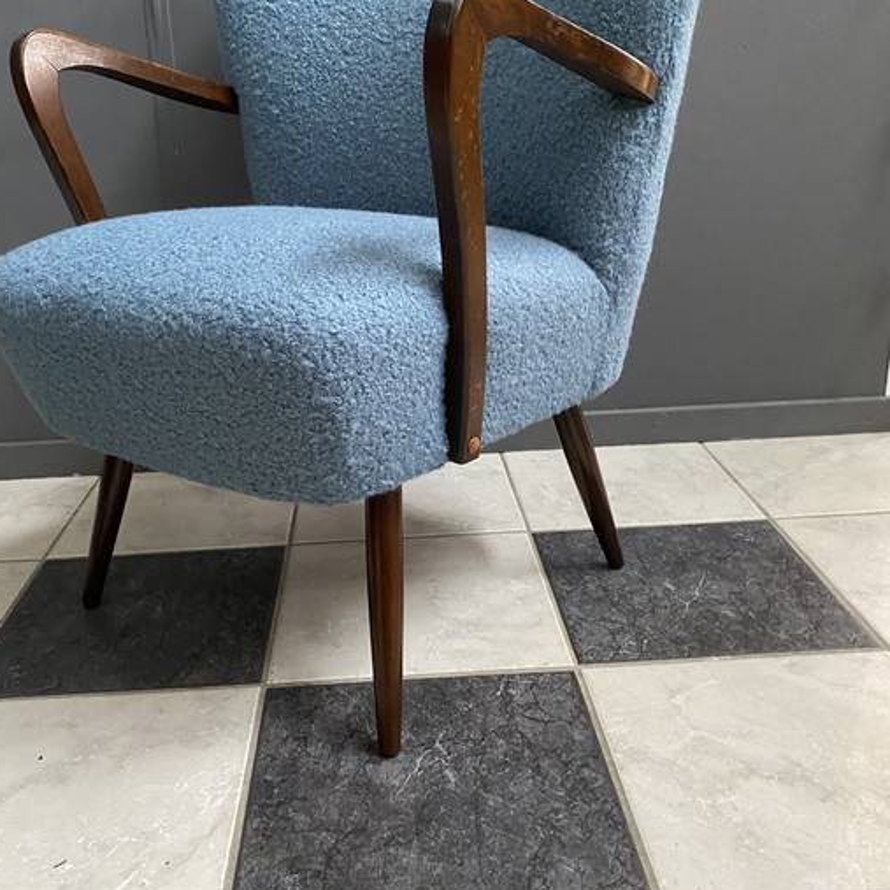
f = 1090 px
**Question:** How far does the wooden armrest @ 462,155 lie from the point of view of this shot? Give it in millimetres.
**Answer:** 912 millimetres from the camera.

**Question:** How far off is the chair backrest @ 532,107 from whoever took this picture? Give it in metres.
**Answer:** 1.203 metres, roughly.

